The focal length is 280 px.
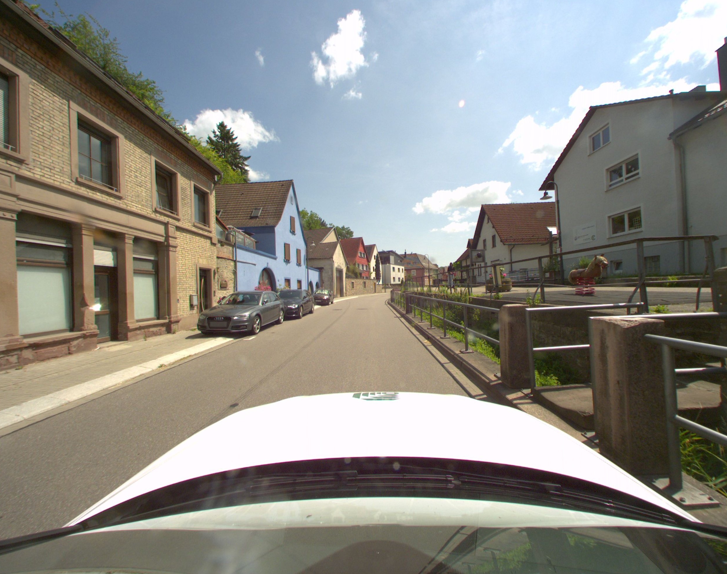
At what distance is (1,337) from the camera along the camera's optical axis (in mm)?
5627

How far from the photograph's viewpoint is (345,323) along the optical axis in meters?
12.1

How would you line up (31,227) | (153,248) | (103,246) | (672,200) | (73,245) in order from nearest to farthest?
(31,227) < (73,245) < (103,246) < (153,248) < (672,200)

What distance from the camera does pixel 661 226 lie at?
42.1 ft

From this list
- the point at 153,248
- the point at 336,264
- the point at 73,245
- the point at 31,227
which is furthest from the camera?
the point at 336,264

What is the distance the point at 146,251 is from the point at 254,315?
4212 mm

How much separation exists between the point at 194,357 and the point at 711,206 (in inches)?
757

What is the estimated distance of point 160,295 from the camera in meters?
10.2

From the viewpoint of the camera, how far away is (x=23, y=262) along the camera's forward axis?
6177mm

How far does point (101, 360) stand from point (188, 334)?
3688 mm

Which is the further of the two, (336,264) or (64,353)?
(336,264)

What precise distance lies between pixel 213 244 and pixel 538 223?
29168mm

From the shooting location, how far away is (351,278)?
46884mm

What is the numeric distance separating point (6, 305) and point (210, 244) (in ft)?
25.5

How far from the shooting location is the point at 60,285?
7137 millimetres

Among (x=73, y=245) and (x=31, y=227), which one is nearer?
(x=31, y=227)

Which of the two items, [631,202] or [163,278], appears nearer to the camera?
[163,278]

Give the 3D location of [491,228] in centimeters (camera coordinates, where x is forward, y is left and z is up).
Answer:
(3075, -1416, 639)

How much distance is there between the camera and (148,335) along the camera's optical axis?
935 cm

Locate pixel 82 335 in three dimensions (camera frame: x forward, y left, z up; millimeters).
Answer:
(7197, 6895, -1174)

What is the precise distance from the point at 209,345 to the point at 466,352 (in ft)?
21.5

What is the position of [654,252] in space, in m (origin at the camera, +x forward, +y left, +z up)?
(13.24, -14.08, 1.66)

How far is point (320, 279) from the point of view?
38829 millimetres
